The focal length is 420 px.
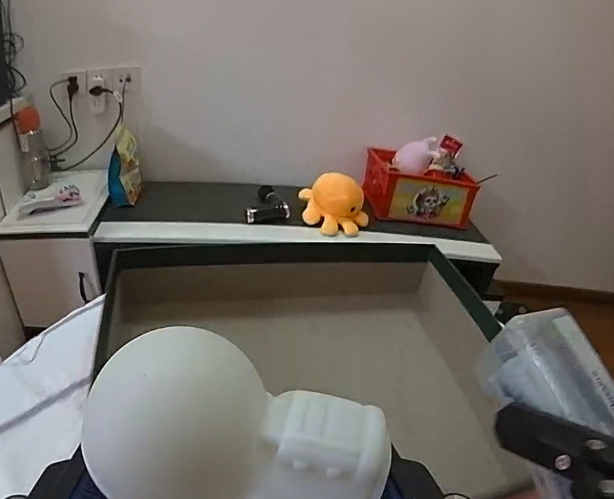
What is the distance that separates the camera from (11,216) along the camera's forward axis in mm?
956

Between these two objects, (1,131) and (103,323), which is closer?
(103,323)

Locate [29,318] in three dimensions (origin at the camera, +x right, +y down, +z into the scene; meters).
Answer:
(-0.838, 0.188, 1.060)

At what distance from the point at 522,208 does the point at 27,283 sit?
1804mm

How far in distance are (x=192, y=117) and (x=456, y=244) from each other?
0.884 m

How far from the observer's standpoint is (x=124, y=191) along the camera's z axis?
1103mm

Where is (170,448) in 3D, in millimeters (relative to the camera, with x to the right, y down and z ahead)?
(-25, 37, 69)

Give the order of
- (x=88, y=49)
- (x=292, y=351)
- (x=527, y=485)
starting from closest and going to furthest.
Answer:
(x=527, y=485), (x=292, y=351), (x=88, y=49)

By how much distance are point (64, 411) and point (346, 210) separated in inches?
38.18

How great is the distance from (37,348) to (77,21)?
45.27 inches

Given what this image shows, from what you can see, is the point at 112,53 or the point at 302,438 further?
the point at 112,53

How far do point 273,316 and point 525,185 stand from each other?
154.1cm

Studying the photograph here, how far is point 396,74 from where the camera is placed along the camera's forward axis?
4.110ft

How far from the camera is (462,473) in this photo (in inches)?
9.28

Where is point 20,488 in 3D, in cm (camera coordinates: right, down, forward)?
(-16.3, 13.6, 17.1)

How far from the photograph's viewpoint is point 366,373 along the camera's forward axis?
0.990 ft

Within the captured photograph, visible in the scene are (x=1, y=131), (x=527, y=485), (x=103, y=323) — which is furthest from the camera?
(x=1, y=131)

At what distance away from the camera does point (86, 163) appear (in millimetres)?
1213

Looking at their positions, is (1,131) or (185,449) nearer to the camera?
(185,449)

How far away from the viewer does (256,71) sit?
3.886ft

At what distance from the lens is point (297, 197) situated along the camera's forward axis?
4.244 ft

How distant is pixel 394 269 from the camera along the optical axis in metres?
0.378

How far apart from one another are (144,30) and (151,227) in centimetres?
60.3
